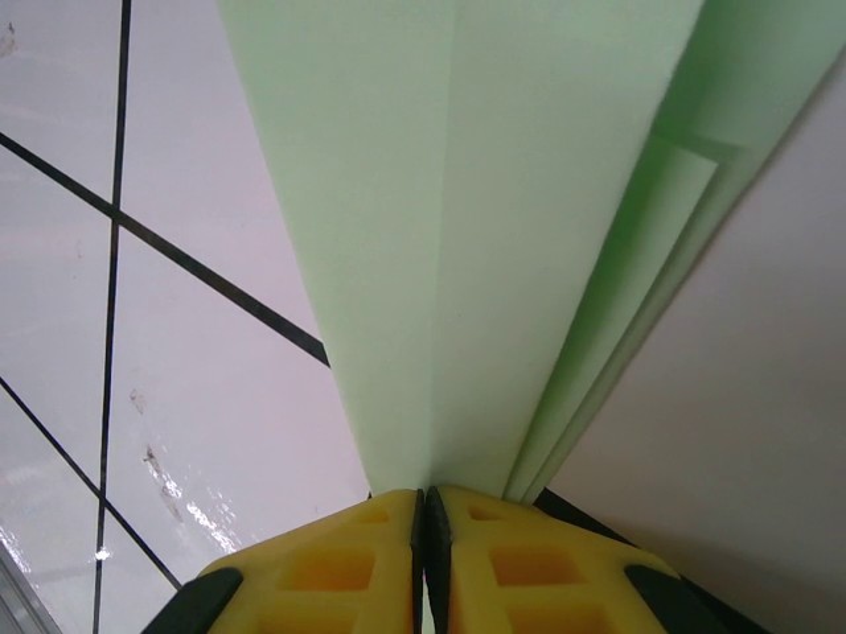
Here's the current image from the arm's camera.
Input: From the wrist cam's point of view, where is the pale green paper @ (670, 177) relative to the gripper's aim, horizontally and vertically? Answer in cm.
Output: 2.8 centimeters right, then 6.0 centimeters up
